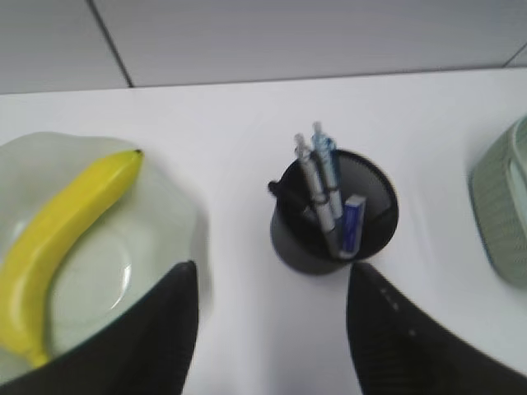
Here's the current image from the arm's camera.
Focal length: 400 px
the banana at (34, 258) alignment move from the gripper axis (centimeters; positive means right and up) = (-18, -9)
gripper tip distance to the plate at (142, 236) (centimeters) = 26
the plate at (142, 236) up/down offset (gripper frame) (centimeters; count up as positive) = -9
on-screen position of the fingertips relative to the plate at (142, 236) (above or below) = below
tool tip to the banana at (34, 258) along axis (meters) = 0.17
